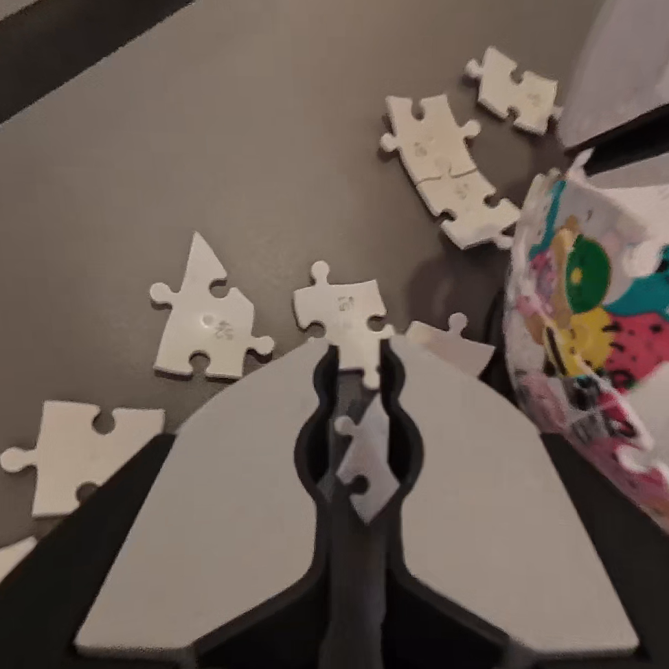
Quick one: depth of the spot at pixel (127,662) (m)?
About 0.060 metres from the camera.
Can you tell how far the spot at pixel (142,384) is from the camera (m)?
The spot at pixel (142,384) sits about 0.152 metres away.
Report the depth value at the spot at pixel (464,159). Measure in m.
Close to 0.197 metres.
